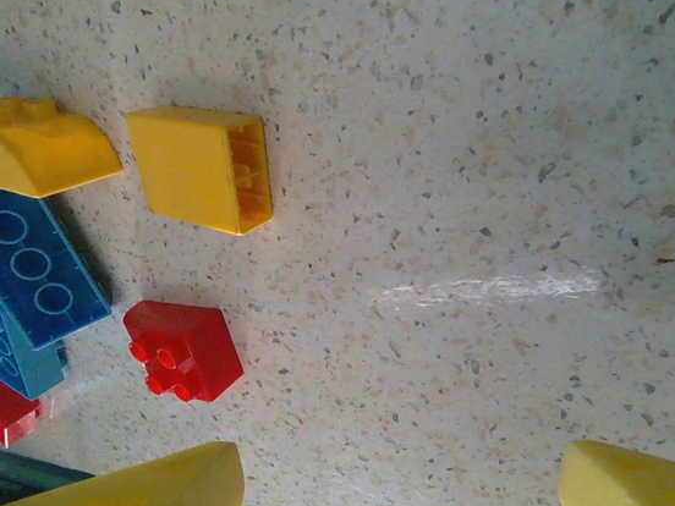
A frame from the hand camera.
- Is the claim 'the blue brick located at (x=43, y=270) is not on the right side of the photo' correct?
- Yes.
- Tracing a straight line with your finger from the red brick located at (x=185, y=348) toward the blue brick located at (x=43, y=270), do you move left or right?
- Left.
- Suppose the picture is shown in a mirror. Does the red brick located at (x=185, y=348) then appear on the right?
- Yes.
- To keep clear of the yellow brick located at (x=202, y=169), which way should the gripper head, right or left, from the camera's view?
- Right.
